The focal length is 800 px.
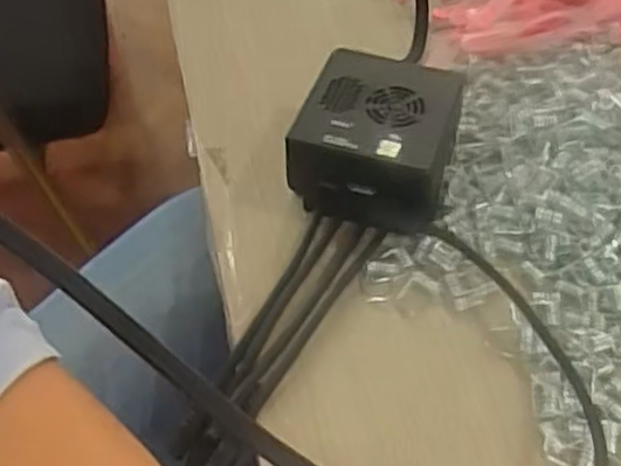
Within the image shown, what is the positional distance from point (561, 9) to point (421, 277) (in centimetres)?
22.5

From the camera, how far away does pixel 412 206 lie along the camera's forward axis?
0.392 metres

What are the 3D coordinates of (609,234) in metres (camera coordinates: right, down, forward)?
(0.148, 0.001, 0.378)

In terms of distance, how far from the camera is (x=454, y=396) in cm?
34.7

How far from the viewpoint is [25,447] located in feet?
0.985

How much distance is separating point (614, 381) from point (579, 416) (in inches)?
1.00

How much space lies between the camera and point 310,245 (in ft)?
1.306

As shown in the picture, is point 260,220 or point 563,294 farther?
point 260,220

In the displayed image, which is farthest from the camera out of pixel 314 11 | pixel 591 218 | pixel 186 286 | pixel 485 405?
pixel 314 11

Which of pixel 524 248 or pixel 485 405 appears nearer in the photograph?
pixel 485 405

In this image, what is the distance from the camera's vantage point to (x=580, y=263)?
0.376m

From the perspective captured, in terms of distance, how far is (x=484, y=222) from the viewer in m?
0.397

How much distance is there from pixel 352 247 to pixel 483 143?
100mm

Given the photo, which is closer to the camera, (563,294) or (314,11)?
(563,294)

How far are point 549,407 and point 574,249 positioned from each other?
8.5cm

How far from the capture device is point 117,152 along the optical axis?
1.481 meters

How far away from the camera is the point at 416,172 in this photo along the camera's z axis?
1.243 feet

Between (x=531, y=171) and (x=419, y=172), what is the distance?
2.68 inches

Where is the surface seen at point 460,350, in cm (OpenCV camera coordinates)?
(6.9, 5.4, 36.1)

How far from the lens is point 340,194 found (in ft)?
1.319

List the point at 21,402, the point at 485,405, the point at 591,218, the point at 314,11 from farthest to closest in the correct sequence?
1. the point at 314,11
2. the point at 591,218
3. the point at 485,405
4. the point at 21,402

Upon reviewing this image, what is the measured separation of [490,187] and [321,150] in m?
0.092

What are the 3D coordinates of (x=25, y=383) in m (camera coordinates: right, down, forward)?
(-0.102, 0.055, 0.309)
